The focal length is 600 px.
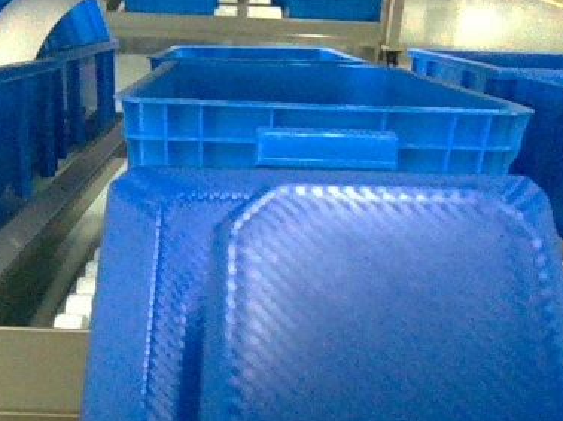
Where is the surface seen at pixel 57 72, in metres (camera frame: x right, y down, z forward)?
(-0.313, -0.193, 0.834)

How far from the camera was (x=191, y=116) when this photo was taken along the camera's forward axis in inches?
17.42

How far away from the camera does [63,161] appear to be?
89.8 cm

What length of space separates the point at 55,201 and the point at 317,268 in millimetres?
648

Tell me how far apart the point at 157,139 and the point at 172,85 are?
1.069 feet

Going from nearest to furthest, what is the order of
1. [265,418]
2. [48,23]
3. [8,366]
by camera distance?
[265,418] → [8,366] → [48,23]

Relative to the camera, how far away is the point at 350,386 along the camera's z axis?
0.064m

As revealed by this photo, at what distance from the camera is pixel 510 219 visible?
0.074 metres

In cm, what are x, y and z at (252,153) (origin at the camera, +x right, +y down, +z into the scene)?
(-2.3, -4.2, 45.6)

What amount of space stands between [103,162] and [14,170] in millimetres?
216

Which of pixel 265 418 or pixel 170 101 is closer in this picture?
pixel 265 418

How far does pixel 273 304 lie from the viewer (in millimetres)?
68

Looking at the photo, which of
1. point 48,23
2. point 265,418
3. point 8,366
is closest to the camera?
point 265,418

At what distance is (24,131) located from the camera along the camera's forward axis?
681mm

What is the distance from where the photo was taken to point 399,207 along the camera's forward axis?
0.245ft

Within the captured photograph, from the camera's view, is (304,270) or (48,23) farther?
(48,23)

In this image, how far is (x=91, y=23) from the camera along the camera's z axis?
108.4 cm

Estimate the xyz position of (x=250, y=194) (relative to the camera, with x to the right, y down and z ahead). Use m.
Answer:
(-0.004, -0.002, 0.076)

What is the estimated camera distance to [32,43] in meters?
0.736

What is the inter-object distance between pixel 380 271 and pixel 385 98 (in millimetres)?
805

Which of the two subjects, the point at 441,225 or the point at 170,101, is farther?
the point at 170,101

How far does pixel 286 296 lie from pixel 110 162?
896 mm
